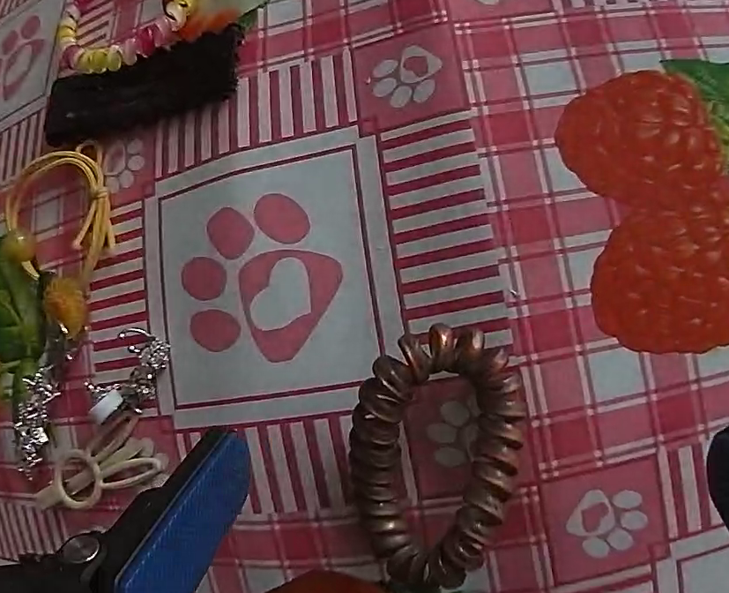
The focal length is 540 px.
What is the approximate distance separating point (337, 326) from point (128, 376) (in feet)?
0.232

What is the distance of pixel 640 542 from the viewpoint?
11.2 centimetres

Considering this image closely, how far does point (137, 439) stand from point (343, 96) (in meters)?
0.117

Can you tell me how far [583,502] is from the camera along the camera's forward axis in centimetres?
11.7

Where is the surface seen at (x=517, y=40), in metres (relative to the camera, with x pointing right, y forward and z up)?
(0.040, 0.133, 0.071)

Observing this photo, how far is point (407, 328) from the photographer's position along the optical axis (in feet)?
0.436

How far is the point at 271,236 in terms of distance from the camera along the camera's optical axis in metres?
0.145

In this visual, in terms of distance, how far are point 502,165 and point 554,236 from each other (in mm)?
23

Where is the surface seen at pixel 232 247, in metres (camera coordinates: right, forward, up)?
(-0.037, 0.148, 0.013)

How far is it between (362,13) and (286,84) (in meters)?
0.031

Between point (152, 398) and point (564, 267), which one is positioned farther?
point (152, 398)

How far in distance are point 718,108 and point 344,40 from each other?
0.359 feet

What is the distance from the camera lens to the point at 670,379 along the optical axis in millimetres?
115

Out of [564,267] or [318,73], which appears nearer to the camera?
[564,267]

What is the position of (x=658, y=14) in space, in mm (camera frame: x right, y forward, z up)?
(81, 124, 82)

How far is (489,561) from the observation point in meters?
0.122

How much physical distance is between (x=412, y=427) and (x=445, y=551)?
0.105ft

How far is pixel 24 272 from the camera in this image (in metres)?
0.173

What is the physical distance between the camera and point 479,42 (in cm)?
13.6

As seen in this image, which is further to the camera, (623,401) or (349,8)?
(349,8)

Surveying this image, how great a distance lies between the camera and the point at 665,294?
0.117 metres
